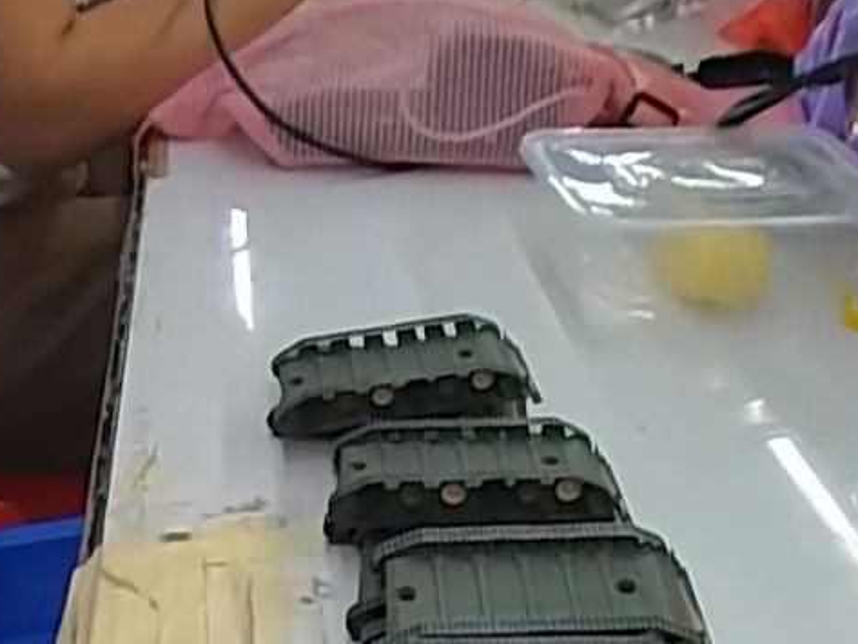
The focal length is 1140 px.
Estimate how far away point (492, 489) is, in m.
0.373
